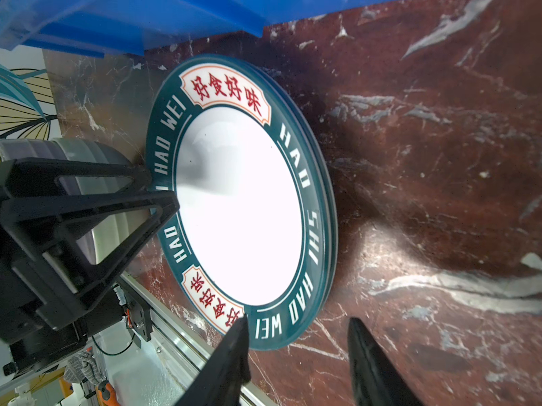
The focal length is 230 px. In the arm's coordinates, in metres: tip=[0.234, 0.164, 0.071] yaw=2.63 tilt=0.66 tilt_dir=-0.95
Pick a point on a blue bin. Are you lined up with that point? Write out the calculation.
Blue bin: pixel (86, 27)
Where the gripper would land if lowered vertically: (334, 284)
Offset right in the image ≈ -0.186 m
Offset up in the image ≈ 0.150 m
Image right, in the arm's axes = (cos(yaw), sin(yaw)) = (cos(2.63), sin(2.63)) = (-0.872, 0.490)
Image up, in the arm's axes = (-sin(yaw), cos(yaw)) = (-0.490, -0.872)
Move = offset right × image right + offset up × image up = -0.186 × (-0.872, 0.490) + 0.150 × (-0.490, -0.872) = (0.089, -0.222) m
New position = tip + move = (0.234, 0.164) + (0.089, -0.222) = (0.323, -0.058) m
Distance to move = √(0.089² + (-0.222)²) = 0.239 m
Lined up (within 0.02 m)? 0.239 ≥ 0.02, so no
